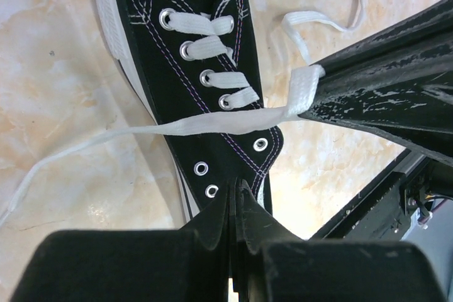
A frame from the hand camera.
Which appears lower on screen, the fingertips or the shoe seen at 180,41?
the fingertips
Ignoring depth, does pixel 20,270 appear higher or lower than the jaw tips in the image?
lower
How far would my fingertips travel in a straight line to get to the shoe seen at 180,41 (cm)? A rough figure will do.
8
